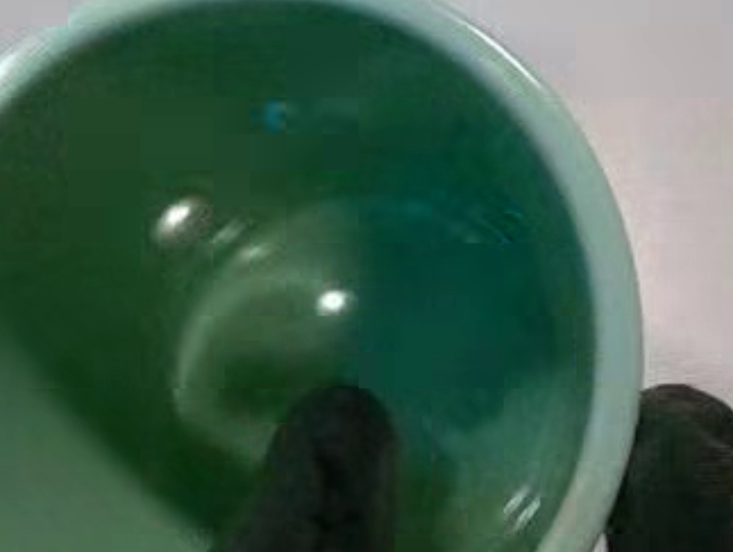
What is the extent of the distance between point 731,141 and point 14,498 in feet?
0.51

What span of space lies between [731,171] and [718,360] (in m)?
0.04

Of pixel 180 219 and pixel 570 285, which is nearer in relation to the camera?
pixel 570 285

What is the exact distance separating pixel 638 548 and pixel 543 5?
0.16 meters

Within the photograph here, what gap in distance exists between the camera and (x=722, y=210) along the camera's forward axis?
0.19 m

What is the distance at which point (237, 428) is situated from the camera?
165 mm

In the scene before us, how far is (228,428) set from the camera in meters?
0.17

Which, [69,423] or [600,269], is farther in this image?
[69,423]

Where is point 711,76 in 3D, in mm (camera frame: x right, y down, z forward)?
(77, -44, 204)

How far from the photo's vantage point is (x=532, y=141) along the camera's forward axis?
3.84 inches

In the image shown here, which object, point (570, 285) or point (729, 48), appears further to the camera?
point (729, 48)

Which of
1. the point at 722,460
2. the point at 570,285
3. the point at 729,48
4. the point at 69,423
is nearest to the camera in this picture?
the point at 722,460

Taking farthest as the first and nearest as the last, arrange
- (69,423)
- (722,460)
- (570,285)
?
(69,423) > (570,285) > (722,460)

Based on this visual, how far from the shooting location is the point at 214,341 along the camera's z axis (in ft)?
0.55

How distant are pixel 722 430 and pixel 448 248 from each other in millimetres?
82

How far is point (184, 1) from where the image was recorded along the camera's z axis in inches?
4.29

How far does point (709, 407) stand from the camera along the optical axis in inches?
3.49

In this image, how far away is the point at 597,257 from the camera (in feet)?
0.30

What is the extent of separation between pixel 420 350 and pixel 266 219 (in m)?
0.04

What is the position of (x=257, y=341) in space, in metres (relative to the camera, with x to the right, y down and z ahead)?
(-0.019, 0.012, 0.168)

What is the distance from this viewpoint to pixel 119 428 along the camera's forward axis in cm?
15.4

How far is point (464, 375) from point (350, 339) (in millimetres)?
22

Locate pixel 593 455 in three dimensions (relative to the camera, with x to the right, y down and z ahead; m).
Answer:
(0.022, 0.017, 0.087)
